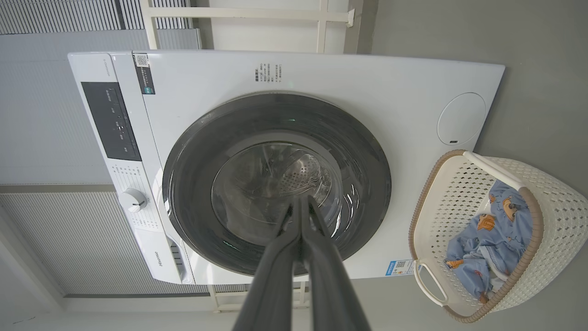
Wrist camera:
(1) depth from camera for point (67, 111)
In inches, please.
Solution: roughly 42.6 in
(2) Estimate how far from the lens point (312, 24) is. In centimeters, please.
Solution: roughly 108.9 cm
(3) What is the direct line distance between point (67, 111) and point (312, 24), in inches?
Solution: roughly 50.3 in
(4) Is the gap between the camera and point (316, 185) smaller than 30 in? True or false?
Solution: true
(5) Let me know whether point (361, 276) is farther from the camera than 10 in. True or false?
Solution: true
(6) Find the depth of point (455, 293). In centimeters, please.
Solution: roughly 43.1 cm
